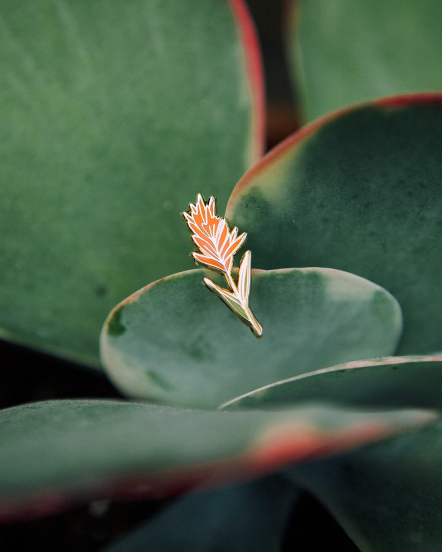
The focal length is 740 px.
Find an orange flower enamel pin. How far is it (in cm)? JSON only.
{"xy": [221, 258], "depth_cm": 15.2}
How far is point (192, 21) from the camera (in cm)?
18.6
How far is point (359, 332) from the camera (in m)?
0.159
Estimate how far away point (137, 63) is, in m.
0.184
